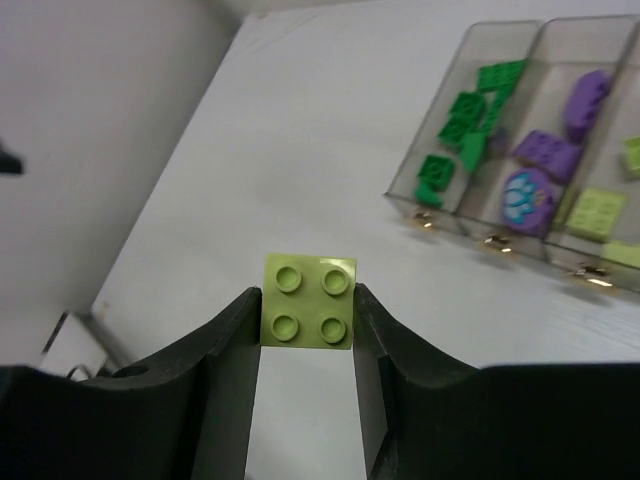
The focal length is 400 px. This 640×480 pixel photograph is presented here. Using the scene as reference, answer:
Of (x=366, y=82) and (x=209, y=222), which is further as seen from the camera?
(x=209, y=222)

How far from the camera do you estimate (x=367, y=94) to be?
57.1cm

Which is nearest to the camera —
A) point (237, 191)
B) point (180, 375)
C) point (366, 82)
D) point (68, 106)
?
point (180, 375)

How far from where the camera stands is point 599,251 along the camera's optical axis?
35.1 centimetres

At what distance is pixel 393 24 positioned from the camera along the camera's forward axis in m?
0.59

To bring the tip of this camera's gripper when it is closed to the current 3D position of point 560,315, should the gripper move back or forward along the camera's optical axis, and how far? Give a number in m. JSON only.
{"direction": "forward", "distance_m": 0.203}

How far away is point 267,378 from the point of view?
499 millimetres

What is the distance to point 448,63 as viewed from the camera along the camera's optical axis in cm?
51.5

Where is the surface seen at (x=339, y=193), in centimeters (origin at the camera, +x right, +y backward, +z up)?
(2.4, -53.7, 6.7)

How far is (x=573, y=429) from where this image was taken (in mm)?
30

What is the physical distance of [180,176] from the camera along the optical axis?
0.77 metres

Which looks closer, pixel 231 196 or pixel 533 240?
pixel 533 240

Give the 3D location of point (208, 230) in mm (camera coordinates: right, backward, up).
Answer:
(-190, -660, 21)

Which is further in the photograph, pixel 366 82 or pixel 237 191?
pixel 237 191

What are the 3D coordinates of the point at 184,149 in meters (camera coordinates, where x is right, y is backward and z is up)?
(-0.275, -0.789, 0.187)

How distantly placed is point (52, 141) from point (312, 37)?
20.09 inches

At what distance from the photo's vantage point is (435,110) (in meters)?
0.49

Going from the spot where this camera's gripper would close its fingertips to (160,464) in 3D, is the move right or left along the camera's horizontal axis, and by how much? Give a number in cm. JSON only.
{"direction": "left", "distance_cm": 1.9}

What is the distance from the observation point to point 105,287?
775 millimetres

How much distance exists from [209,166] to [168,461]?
2.317 feet

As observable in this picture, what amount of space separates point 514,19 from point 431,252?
31.4 cm

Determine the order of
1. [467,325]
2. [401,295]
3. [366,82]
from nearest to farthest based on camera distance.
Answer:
1. [467,325]
2. [401,295]
3. [366,82]

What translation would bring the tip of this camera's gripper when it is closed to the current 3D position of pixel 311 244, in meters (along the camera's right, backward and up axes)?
(-0.009, -0.384, 0.017)

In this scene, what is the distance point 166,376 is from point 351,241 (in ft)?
1.43

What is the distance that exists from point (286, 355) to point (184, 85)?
68.1 cm

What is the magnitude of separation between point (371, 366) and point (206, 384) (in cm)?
3.5

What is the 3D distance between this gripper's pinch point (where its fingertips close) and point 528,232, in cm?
29.2
